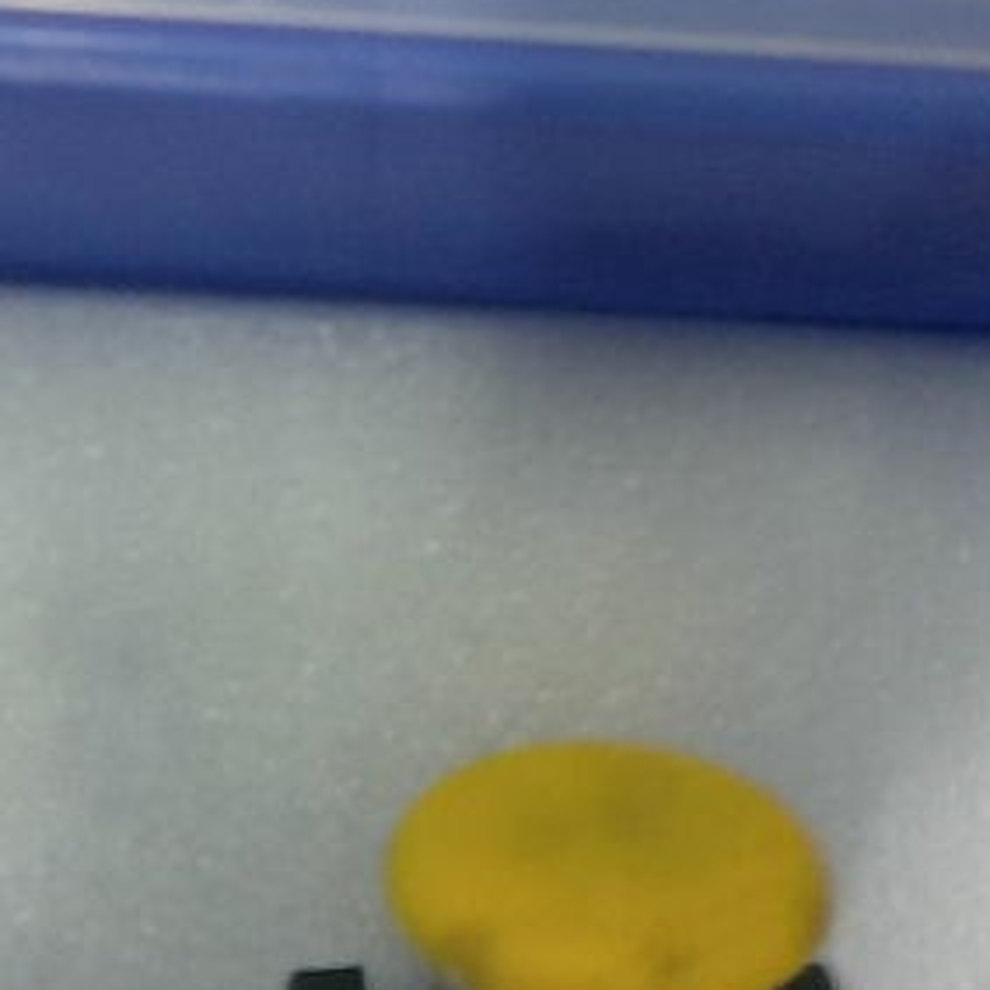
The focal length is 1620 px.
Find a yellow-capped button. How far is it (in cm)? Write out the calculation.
Pixel: (596, 890)
Endpoints: (390, 893), (827, 893)
Apparent size = 827 - 390 = 437 px
True size ≈ 4.0 cm
Depth = focal length · true size / apparent size = 1620 · 4.0 / 437 = 14.8 cm
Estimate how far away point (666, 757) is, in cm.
16.1
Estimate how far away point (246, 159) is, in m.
0.126
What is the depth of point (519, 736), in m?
0.164
